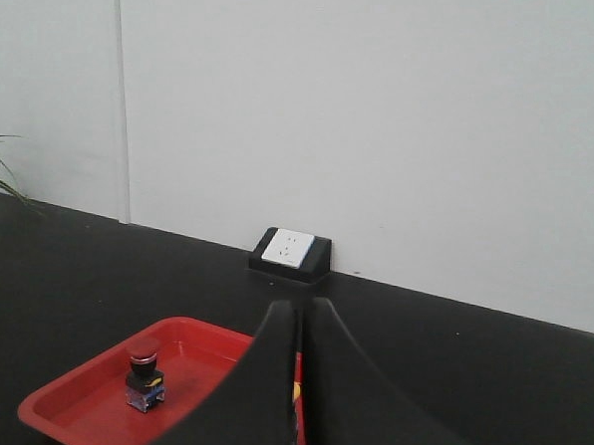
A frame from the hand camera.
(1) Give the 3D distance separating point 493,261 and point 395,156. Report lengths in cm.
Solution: ~25.3 centimetres.
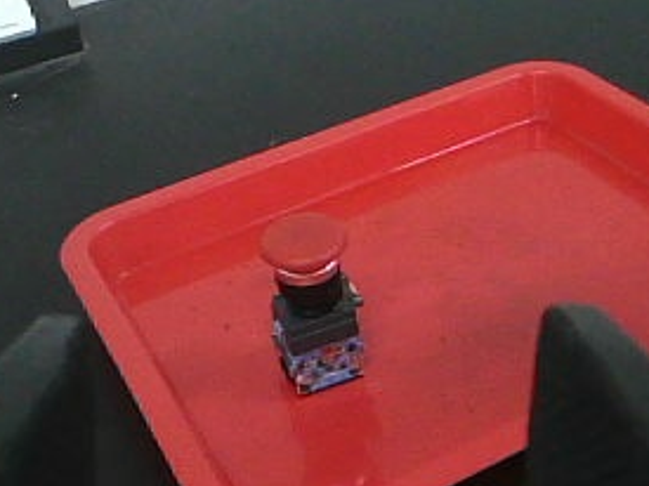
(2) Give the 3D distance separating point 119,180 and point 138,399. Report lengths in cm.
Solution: ~24.3 centimetres.
